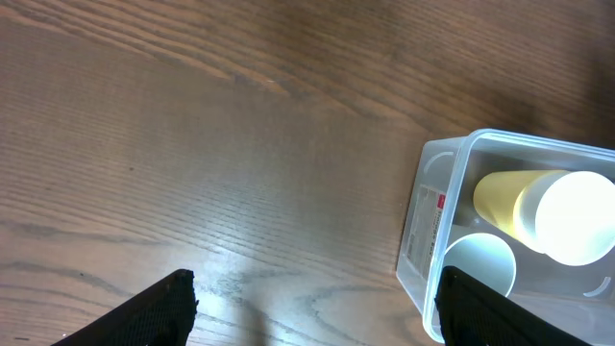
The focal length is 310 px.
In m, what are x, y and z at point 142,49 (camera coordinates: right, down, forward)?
(-0.163, -0.121, 0.302)

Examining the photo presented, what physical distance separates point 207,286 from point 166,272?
45 mm

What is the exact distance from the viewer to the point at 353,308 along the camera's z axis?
14.10 inches

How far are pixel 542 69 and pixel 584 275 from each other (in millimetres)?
260

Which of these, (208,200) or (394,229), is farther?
(394,229)

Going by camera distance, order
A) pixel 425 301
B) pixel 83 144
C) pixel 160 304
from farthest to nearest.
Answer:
pixel 83 144
pixel 425 301
pixel 160 304

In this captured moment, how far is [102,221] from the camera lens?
0.32 meters

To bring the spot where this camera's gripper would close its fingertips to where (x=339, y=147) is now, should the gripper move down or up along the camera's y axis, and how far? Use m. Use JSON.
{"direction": "up", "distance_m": 0.062}

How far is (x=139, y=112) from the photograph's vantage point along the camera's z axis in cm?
30.9

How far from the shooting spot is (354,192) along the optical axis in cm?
34.2

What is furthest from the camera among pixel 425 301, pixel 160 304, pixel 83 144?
pixel 83 144

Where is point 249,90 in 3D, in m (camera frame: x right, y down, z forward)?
(-0.062, -0.084, 0.318)

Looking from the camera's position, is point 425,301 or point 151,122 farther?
point 151,122

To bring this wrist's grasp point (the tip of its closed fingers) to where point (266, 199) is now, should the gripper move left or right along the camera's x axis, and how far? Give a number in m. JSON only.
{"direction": "left", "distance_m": 0.045}

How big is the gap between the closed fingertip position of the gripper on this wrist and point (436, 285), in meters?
0.20

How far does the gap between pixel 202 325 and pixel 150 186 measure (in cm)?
16.1

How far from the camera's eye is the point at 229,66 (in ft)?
1.03

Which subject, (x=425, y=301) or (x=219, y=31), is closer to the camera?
(x=425, y=301)

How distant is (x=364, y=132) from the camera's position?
33.6 cm

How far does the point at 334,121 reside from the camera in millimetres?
331

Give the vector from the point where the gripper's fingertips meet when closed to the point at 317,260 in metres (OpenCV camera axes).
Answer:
(0.010, 0.063, 0.252)

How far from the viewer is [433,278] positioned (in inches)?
9.95

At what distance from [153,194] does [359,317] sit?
0.27m

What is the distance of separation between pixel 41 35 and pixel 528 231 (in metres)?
0.47

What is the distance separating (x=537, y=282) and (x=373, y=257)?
0.700 ft

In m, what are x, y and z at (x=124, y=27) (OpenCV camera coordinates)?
(-0.179, -0.141, 0.298)

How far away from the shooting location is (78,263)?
319mm
